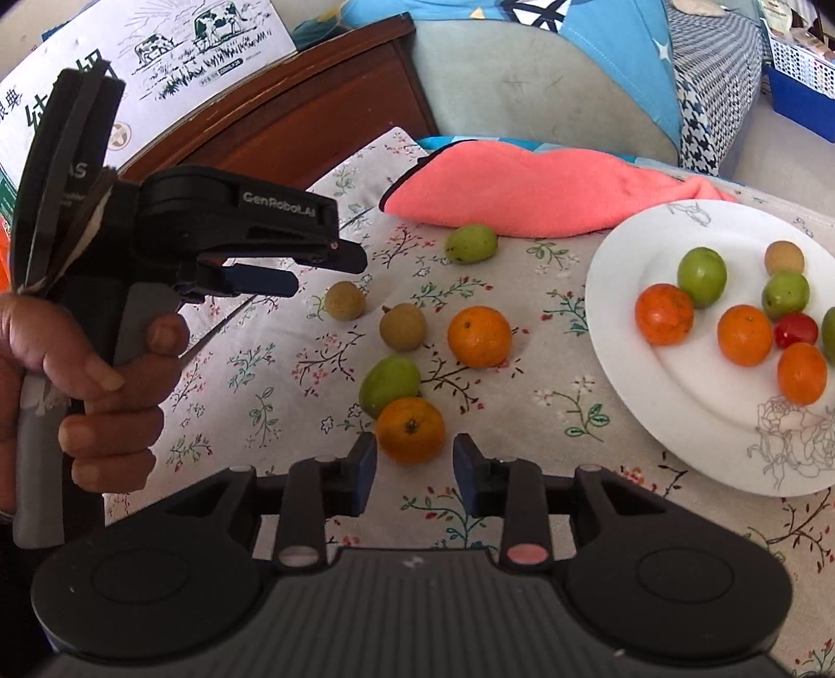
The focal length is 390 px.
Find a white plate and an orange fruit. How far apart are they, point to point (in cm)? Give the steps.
White plate: pixel (720, 415), depth ≈ 13.5 cm
Orange fruit: pixel (479, 337), depth ≈ 18.9 cm
Gap in the image plane ≈ 11.3 cm
Depth gap = 18.9 - 13.5 = 5.4 cm
Total distance = √(gap in the image plane² + depth gap²) = √(11.3² + 5.4²) = 12.5 cm
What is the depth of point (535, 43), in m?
0.28
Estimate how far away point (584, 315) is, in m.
0.20
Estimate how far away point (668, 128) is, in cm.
26.1
